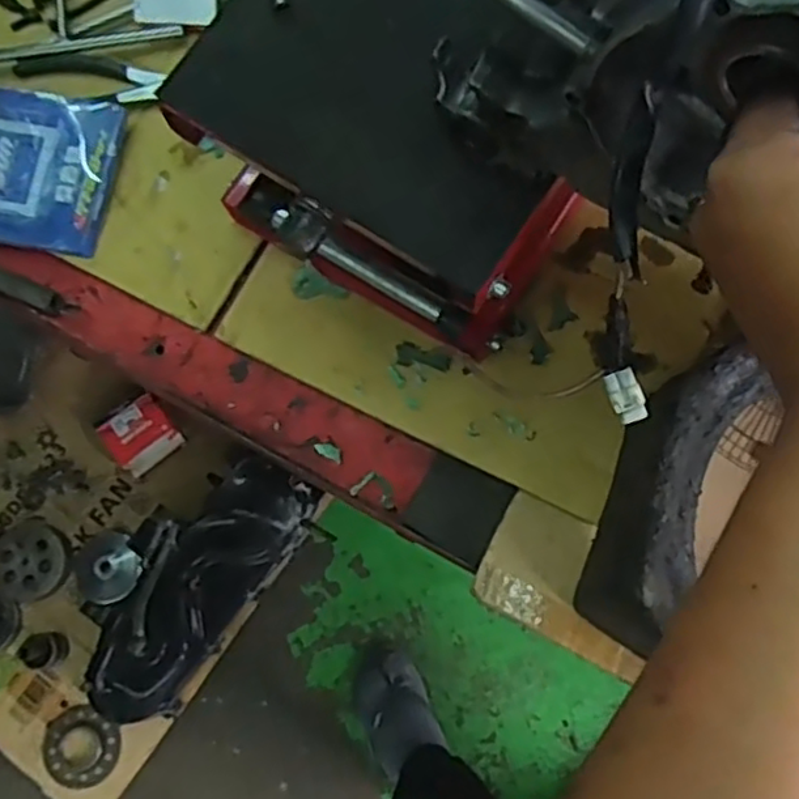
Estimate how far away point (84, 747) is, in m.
1.18
